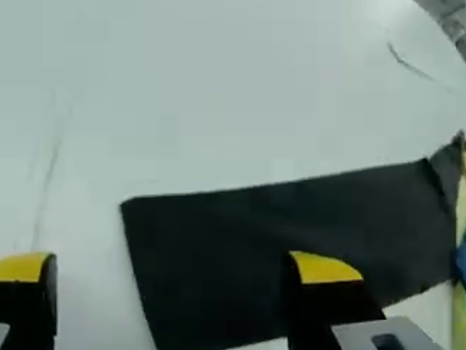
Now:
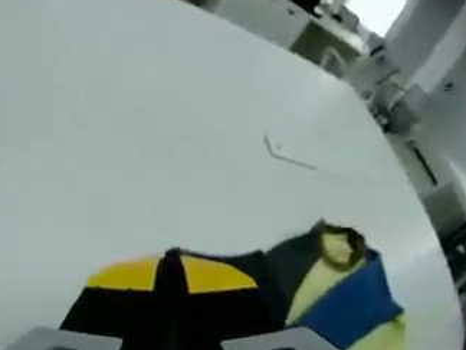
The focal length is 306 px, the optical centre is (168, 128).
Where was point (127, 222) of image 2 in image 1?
[305, 116]
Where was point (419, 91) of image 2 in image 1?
out of view
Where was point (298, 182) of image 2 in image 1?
[426, 91]
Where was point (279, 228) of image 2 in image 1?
[422, 139]
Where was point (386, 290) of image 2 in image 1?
out of view
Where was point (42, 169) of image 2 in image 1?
[183, 49]
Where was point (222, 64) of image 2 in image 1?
out of view
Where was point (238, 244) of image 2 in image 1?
[405, 148]
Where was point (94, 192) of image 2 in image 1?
[256, 78]
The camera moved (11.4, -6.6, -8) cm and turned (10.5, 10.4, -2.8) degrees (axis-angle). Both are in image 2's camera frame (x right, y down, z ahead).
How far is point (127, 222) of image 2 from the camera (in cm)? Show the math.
In image 1: (305, 116)
Lens distortion: too large to triangulate
Estimated depth ≈ 32.8 cm
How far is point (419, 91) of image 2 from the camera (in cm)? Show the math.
In image 1: out of view, so can't triangulate
Estimated depth ≈ 281.9 cm
